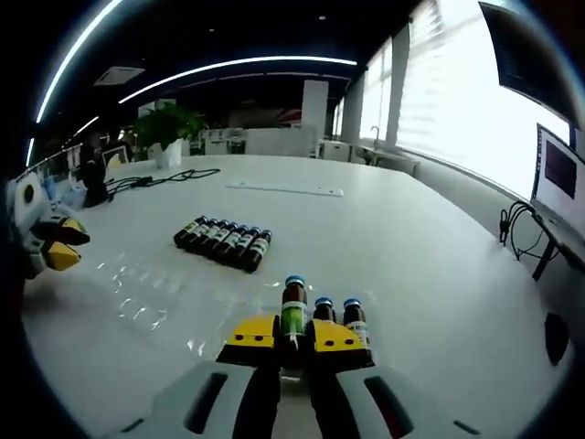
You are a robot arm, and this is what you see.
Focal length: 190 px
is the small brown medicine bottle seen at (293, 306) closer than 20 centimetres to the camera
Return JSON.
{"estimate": true}

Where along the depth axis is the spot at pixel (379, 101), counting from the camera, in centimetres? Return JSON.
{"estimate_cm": 254.2}

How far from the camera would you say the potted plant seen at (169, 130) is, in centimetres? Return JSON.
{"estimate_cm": 61.0}

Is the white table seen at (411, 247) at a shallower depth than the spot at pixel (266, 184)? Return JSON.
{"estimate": true}

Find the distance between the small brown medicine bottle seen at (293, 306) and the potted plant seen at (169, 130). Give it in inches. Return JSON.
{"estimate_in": 34.3}

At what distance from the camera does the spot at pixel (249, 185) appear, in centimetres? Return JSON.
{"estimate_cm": 48.2}

